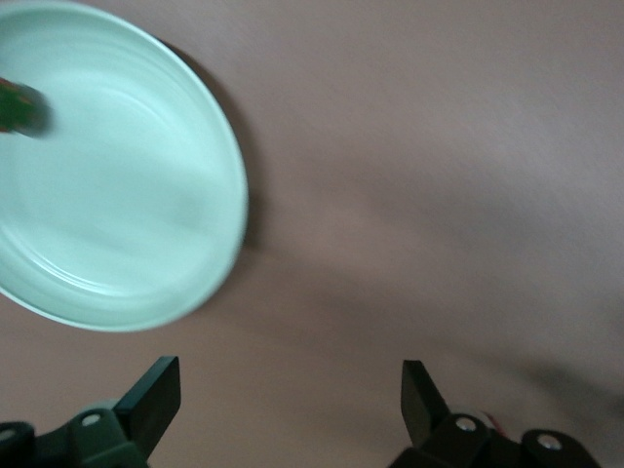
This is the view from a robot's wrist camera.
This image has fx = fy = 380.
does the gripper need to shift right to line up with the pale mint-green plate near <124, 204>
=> no
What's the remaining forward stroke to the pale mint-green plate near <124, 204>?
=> 9.3 cm
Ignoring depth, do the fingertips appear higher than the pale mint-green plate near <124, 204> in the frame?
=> no
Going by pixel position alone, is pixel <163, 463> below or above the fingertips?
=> below
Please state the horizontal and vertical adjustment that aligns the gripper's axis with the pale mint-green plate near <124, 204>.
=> left by 11.7 cm and up by 7.7 cm
